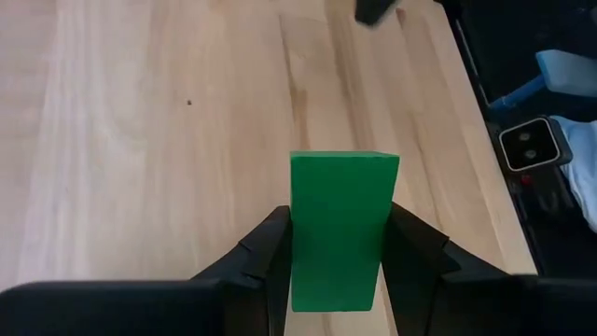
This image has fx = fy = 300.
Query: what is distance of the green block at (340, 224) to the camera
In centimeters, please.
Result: 8.6 cm.
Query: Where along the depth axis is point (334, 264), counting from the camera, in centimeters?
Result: 9.2 cm.
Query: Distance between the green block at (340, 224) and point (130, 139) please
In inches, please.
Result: 5.2 in.
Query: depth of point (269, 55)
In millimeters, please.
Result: 223 mm.
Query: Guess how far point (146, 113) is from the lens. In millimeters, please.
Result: 169 mm.
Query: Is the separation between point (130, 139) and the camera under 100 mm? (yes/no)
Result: No.
